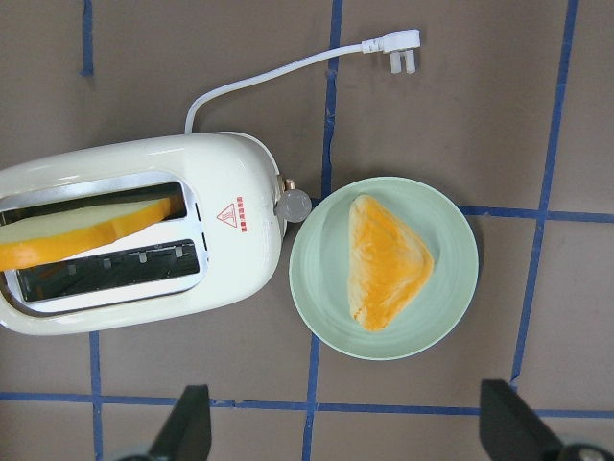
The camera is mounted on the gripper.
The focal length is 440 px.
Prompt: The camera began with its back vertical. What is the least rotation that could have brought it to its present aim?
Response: around 79 deg

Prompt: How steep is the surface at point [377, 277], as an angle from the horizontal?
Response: around 8 deg

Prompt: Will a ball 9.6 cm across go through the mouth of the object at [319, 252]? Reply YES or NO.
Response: YES

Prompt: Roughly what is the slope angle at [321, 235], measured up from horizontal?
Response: around 17 deg

